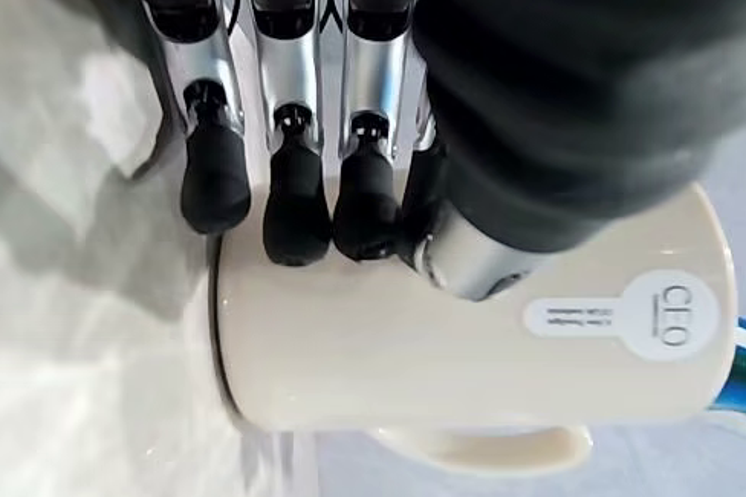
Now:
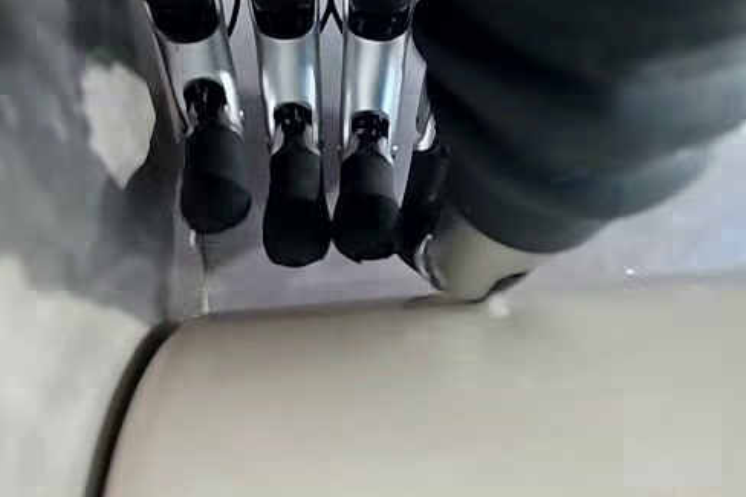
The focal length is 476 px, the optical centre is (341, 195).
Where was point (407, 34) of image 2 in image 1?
on the gripper
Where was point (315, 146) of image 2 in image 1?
on the gripper
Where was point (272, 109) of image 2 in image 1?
on the gripper
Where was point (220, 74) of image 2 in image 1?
on the gripper
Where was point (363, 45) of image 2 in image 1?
on the gripper
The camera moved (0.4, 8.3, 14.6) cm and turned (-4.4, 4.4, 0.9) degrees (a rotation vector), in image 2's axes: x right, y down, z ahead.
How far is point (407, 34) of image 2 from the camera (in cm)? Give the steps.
Match in image 1: it moves with the camera, so can't triangulate
Depth by eye ≈ 12.1 cm
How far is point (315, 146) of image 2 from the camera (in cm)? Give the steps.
Match in image 1: it moves with the camera, so can't triangulate
Depth by eye ≈ 14.8 cm
